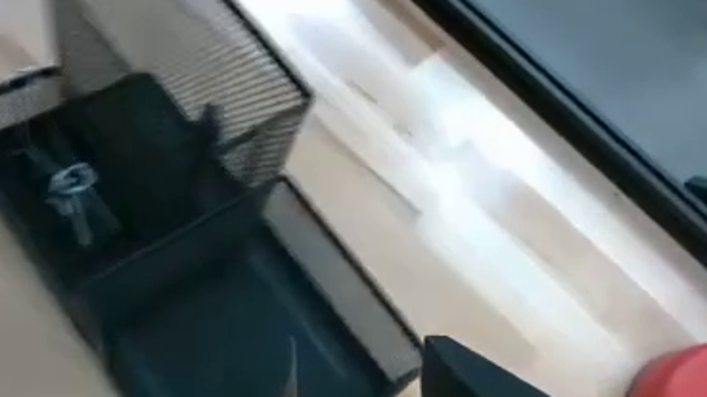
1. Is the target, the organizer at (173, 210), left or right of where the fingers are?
Left.
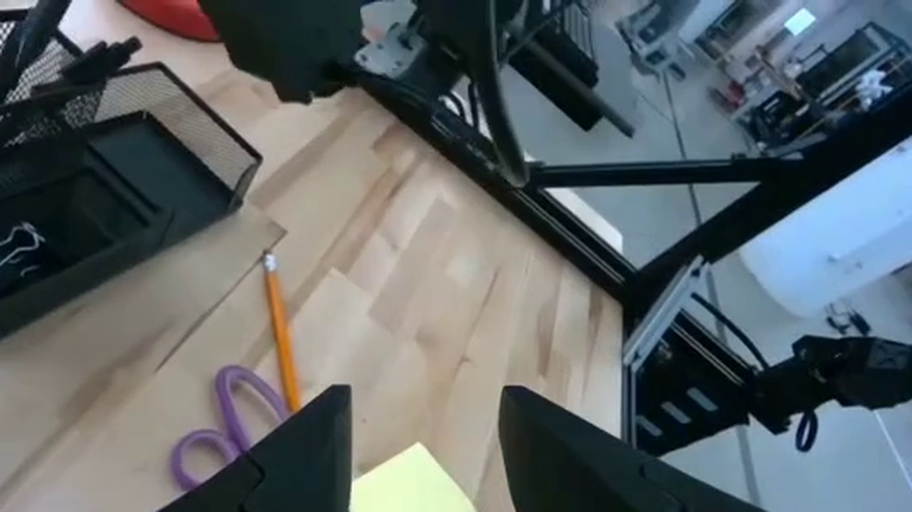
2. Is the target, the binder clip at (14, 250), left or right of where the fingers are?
Left.
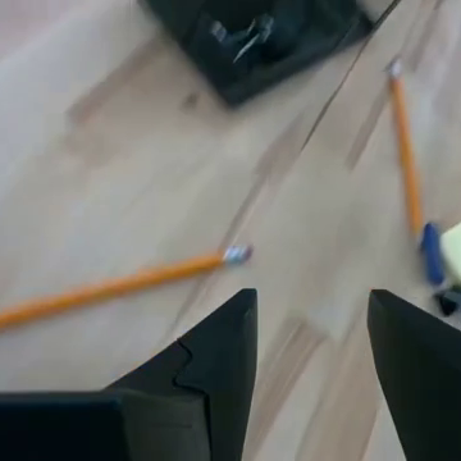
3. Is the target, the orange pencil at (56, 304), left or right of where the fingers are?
Left.
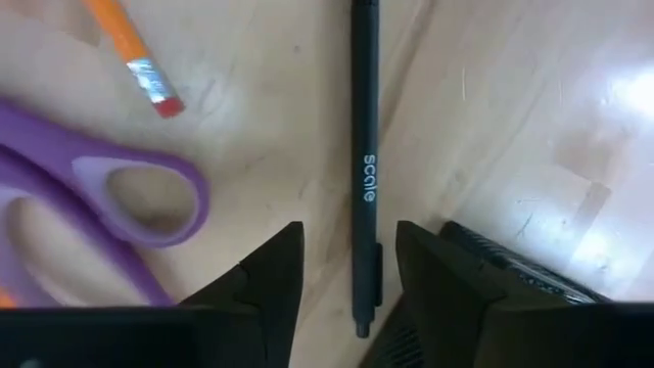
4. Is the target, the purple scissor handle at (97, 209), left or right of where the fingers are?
Left.
